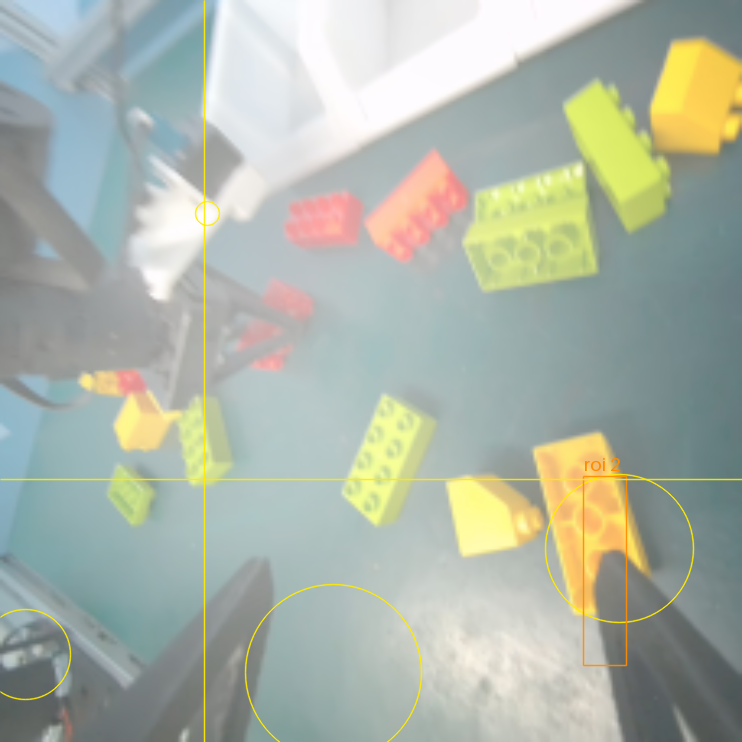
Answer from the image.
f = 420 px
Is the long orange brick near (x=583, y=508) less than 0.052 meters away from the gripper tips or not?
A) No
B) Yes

A

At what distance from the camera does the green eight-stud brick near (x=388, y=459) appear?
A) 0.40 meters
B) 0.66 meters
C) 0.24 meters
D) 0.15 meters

C

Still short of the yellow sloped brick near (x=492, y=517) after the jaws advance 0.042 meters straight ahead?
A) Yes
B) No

A

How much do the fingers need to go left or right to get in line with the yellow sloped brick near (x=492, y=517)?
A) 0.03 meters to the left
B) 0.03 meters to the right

B

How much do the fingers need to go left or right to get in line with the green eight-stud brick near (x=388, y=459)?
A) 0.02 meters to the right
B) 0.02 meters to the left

B

